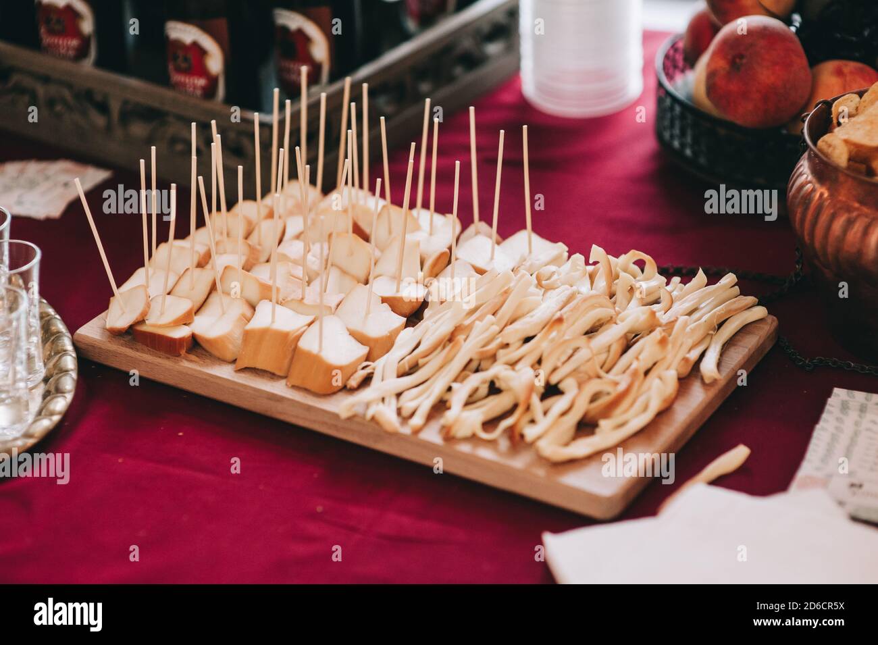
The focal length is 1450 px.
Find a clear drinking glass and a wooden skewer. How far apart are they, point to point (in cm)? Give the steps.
Clear drinking glass: pixel (32, 289), depth ≈ 85.2 cm
Wooden skewer: pixel (275, 232), depth ≈ 92.6 cm
Gap in the image plane ≈ 14.0 cm
Depth gap = 92.6 - 85.2 = 7.4 cm
Straight-line distance = √(gap in the image plane² + depth gap²) = √(14.0² + 7.4²) = 15.8 cm
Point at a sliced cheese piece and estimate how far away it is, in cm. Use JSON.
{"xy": [325, 357], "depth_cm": 83.9}
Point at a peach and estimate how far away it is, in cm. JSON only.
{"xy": [758, 73], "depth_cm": 98.3}
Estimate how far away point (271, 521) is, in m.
0.795
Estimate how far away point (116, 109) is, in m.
1.151
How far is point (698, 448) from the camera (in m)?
0.828
